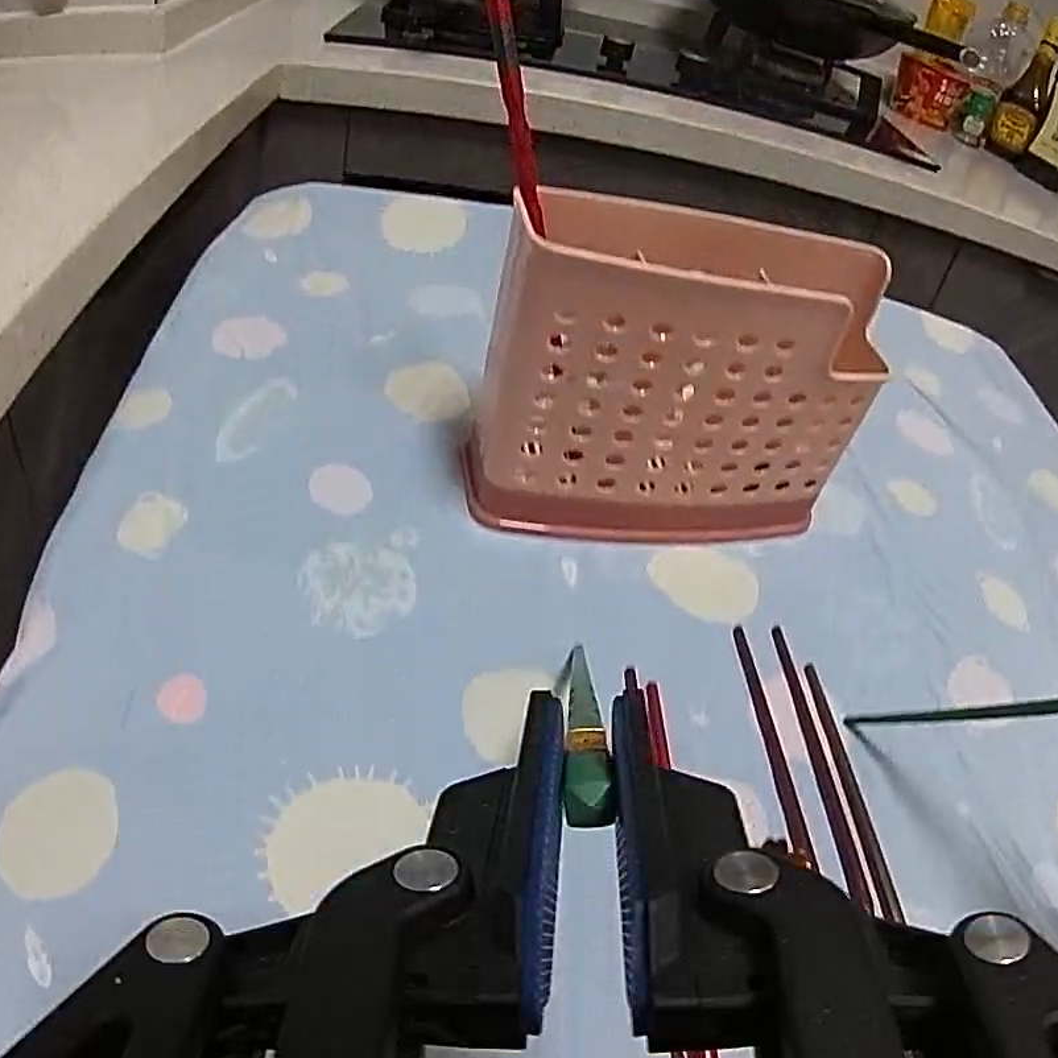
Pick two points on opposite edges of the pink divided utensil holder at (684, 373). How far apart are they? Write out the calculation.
True size ~ 15.8 cm
Edges: (652, 541), (713, 214)
Apparent size = sqrt((713 - 652)**2 + (541 - 214)**2) = 333 px
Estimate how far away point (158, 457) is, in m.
0.351
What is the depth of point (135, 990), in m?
0.053
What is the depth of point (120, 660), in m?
0.273
